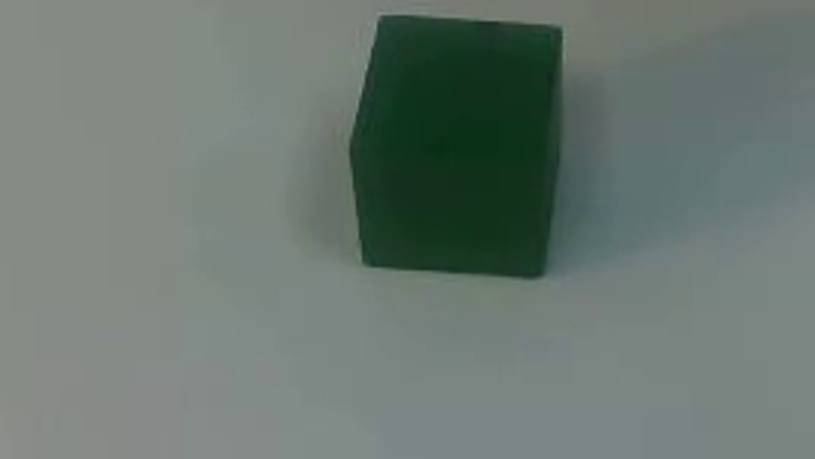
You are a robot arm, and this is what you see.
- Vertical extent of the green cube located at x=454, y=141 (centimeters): 5.0
